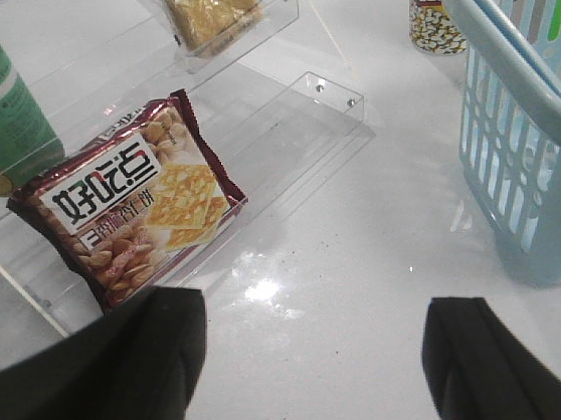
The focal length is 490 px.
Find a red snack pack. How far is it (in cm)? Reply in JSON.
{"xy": [146, 194], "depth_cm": 37.2}
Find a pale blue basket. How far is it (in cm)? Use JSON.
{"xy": [551, 128], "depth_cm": 25.7}
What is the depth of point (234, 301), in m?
0.405
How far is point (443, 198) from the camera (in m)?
0.456
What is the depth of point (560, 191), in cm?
30.6
